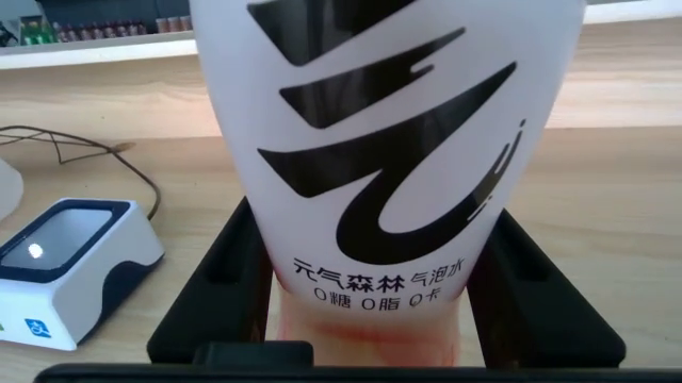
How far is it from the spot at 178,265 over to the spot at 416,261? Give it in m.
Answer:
0.315
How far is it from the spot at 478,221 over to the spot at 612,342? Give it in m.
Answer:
0.032
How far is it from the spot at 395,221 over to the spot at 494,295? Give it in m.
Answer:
0.037
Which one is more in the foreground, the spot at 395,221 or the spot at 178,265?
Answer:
spot at 395,221
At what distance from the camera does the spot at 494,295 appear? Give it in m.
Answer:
0.083
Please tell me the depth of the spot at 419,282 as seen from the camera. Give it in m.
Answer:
0.078
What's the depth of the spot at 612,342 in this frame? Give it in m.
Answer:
0.065
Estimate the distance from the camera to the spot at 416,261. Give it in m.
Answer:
0.074
